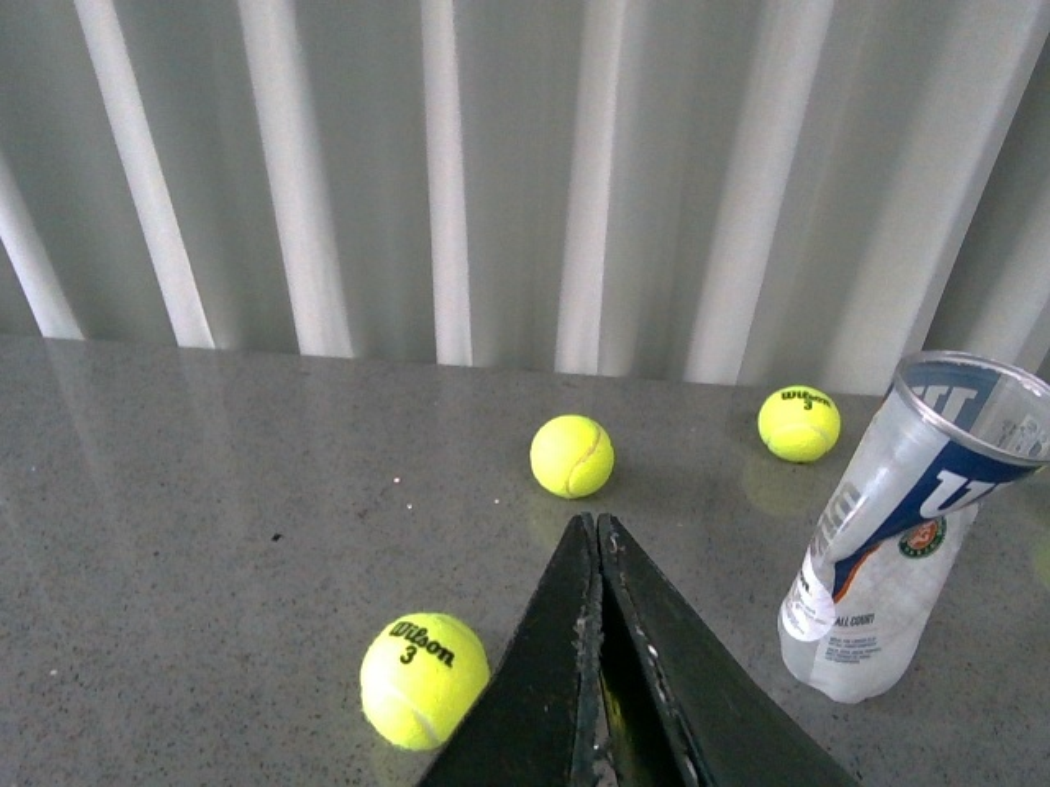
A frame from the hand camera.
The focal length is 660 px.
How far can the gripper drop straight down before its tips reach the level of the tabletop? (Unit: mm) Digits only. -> 272
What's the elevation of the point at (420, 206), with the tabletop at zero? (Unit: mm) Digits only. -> 169
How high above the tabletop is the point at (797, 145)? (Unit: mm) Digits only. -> 250
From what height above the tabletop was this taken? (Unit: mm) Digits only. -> 343
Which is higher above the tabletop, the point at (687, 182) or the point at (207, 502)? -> point at (687, 182)
